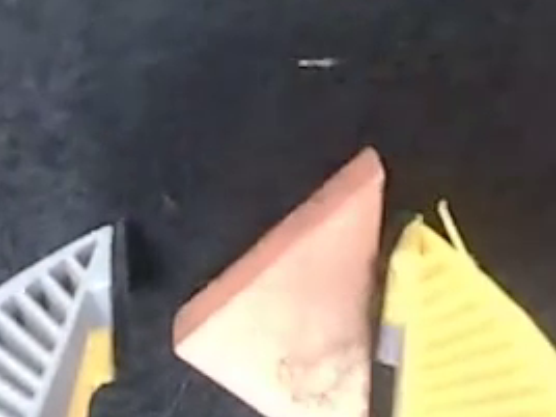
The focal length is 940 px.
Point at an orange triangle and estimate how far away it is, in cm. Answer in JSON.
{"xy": [276, 328], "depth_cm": 11.8}
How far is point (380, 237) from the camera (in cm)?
11.7
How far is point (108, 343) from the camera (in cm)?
11.0
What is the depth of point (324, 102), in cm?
11.0
